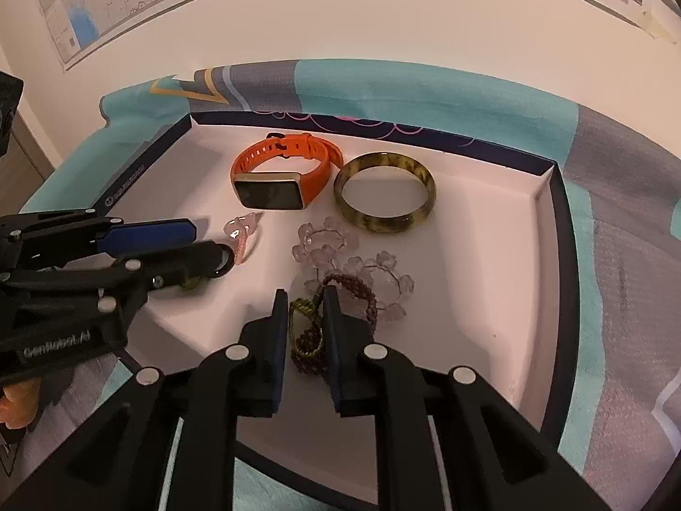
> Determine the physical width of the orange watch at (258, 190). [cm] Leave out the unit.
6.5
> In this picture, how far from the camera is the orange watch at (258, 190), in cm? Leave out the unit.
17.0
